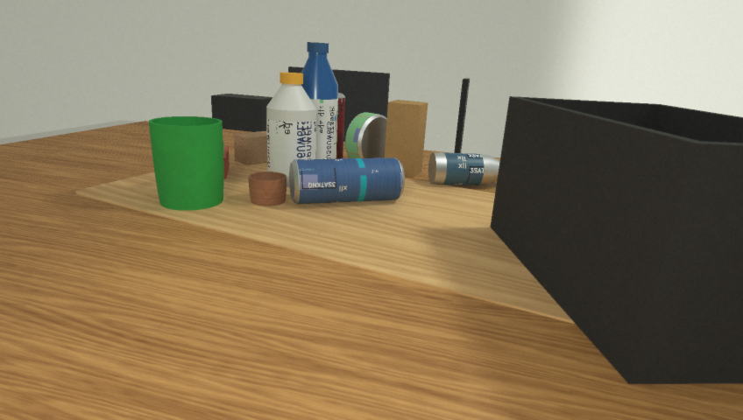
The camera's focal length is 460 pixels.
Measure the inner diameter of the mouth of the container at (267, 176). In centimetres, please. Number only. 4
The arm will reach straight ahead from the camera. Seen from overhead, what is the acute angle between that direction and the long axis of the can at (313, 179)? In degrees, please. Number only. 72
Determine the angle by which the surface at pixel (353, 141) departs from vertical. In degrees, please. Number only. 3
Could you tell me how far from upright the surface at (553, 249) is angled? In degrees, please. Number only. 0
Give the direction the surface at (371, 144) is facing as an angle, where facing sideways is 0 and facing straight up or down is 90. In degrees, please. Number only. 0
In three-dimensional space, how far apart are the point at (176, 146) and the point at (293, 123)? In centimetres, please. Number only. 16
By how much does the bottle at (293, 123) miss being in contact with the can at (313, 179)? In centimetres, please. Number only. 4
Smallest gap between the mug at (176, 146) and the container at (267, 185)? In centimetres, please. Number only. 3
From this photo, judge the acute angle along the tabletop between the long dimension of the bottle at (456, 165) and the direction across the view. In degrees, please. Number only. 7
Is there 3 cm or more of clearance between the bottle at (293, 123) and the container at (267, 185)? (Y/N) Y
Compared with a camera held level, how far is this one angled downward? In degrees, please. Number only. 19
